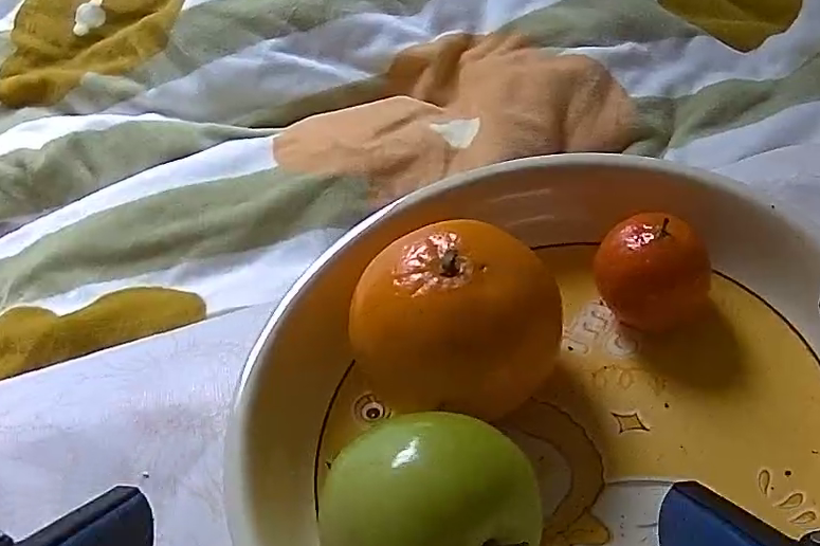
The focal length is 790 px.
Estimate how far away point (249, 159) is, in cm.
60.6
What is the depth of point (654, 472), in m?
0.214
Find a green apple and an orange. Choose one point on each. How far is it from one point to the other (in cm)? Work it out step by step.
Green apple: at (431, 503), depth ≈ 16.7 cm
Orange: at (455, 321), depth ≈ 20.5 cm
Offset in the image plane ≈ 4.0 cm
Depth offset = 20.5 - 16.7 = 3.8 cm
Distance = √(offset in the image plane² + depth offset²) = √(4.0² + 3.8²) = 5.5 cm
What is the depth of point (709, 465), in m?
0.212
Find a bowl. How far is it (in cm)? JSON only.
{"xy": [748, 402], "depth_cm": 22.1}
